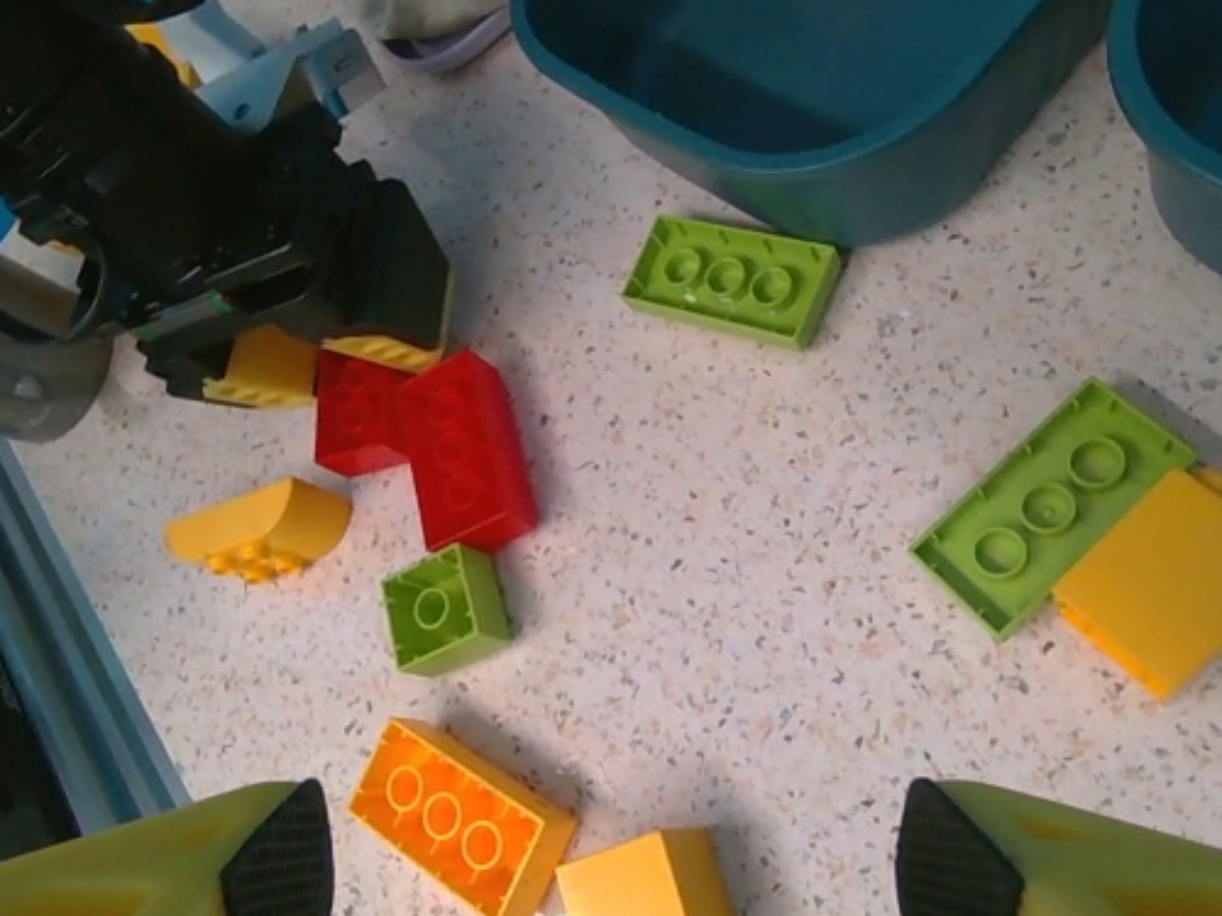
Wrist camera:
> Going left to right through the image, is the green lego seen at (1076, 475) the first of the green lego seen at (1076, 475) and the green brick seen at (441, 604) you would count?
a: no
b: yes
a
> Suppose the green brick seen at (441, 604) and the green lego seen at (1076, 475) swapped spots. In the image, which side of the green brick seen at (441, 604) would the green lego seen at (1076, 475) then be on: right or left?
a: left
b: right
a
